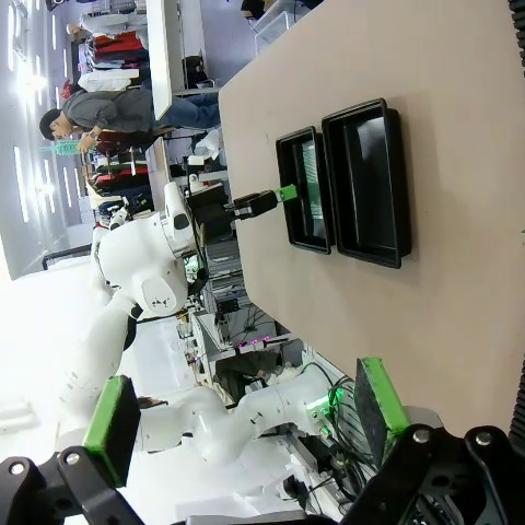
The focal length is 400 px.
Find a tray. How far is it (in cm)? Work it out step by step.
Position in the image: (363, 142)
Edge pixels: (358, 105), (376, 263)
Span in pixels = √((376 − 358)² + (263 − 105)²) = 159 px
Real span ≈ 19.2 cm
Depth = focal length × real span ÷ span in pixels = 400 × 19.2 ÷ 159 = 48.3 cm
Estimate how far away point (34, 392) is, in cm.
372.2
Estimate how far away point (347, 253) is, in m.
0.533
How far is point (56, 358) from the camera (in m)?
3.804
